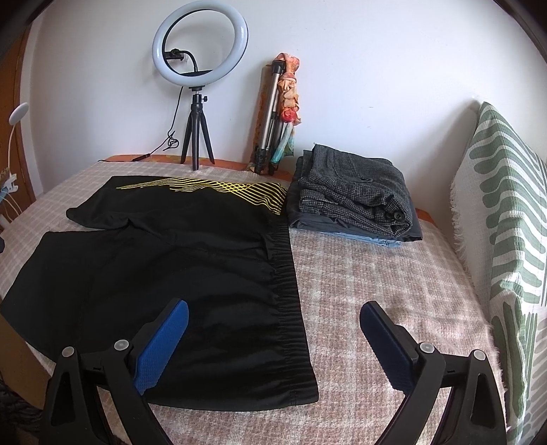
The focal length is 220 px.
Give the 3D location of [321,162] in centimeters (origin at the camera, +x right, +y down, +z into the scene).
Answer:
(10.3, -12.8, 44.7)

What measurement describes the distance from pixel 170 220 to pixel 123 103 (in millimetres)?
626

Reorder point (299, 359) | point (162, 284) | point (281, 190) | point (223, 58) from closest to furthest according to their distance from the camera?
point (299, 359)
point (162, 284)
point (281, 190)
point (223, 58)

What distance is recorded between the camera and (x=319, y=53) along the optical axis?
41.5 cm

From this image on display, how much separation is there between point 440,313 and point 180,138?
77.9 cm

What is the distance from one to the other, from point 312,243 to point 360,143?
34.5cm

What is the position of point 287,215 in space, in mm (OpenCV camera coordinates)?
(24, -11, 355)

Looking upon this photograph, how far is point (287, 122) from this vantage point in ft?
1.57

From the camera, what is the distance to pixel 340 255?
32.7cm

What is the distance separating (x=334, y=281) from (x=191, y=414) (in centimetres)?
23.6

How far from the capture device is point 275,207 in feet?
1.28

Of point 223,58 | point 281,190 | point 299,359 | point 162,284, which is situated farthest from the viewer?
point 223,58

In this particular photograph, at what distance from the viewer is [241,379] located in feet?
0.49

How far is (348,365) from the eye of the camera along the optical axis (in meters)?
0.18

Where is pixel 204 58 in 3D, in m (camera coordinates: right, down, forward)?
(-0.191, -0.464, 0.461)

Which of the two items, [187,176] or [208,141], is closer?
[187,176]

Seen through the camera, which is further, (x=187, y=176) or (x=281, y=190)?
(x=187, y=176)

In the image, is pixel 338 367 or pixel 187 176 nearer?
pixel 338 367

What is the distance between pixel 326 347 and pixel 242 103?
578mm

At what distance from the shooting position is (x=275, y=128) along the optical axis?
0.49 meters

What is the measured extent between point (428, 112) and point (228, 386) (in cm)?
68.4

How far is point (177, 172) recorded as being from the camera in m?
0.50

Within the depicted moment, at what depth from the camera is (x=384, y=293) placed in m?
0.27
